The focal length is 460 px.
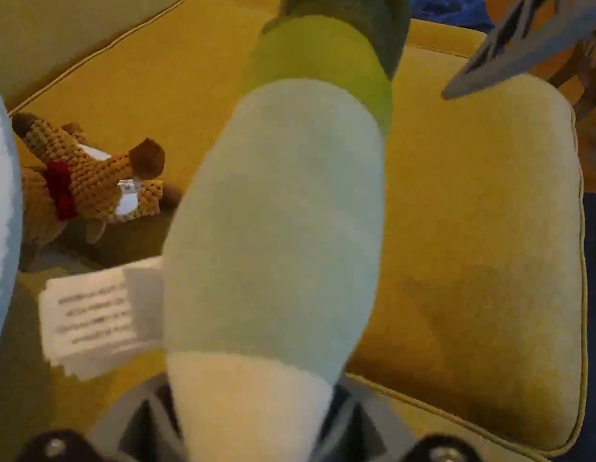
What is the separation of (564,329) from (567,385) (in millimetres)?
51

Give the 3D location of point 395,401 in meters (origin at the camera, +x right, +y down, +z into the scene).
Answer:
(0.072, 0.123, 0.330)

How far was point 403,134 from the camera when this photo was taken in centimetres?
52.8

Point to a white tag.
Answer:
(100,322)

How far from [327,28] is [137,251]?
13.11 inches

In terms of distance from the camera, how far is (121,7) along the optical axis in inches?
26.86

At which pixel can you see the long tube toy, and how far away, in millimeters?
(279,224), 82 millimeters

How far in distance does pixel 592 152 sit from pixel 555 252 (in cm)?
161.8

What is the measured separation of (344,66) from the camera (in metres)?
0.117

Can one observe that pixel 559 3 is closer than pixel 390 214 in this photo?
Yes

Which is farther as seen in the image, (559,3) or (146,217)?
(146,217)

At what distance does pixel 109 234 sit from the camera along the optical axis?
41.4cm

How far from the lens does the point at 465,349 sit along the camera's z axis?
0.370 m

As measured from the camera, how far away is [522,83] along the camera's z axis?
0.656 m

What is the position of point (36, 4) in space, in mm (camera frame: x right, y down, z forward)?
(-351, -311, 564)

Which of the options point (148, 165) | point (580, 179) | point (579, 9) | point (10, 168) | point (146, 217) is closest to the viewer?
point (579, 9)

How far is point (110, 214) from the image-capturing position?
36.9 centimetres

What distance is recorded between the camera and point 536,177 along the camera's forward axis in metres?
0.514

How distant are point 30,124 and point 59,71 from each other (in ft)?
0.928
